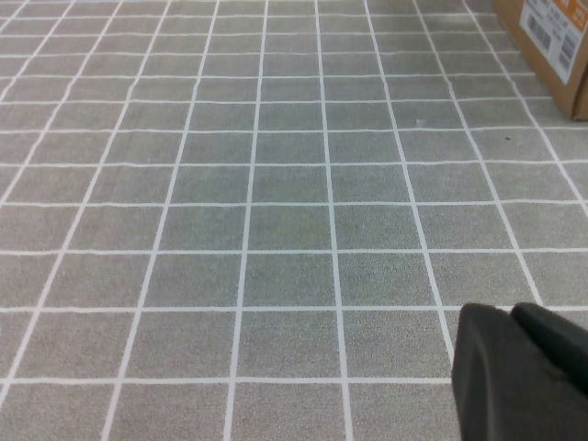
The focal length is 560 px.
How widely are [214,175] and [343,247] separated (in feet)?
0.336

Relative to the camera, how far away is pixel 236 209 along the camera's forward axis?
330 mm

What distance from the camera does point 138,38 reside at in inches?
19.79

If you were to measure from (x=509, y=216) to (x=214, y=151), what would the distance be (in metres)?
0.190

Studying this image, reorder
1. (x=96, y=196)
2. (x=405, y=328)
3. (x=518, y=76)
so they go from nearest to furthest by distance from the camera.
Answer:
(x=405, y=328), (x=96, y=196), (x=518, y=76)

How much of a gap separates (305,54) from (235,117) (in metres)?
0.111

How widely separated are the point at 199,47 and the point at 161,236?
0.240 metres

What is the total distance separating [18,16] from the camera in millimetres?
543

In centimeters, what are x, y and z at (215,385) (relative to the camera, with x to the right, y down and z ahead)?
(-3.3, 6.7, 24.5)

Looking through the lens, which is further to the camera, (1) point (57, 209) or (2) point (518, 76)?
(2) point (518, 76)

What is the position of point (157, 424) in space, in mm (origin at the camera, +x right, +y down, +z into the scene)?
(-55, 79, 232)

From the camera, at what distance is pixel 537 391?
76 millimetres

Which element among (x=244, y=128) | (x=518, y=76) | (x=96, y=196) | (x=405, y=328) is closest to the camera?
(x=405, y=328)

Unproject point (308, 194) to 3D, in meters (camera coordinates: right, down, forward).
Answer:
(0.011, -0.024, 0.340)

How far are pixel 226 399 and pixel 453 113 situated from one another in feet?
0.881

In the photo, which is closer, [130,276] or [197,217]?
[130,276]

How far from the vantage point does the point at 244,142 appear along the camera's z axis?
381 millimetres

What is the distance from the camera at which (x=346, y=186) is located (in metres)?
0.344

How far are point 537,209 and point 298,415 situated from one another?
190 mm

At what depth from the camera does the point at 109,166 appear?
1.192 feet

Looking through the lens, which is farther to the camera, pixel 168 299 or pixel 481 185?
pixel 481 185

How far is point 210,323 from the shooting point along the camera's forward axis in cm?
26.9

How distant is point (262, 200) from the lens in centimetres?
33.6
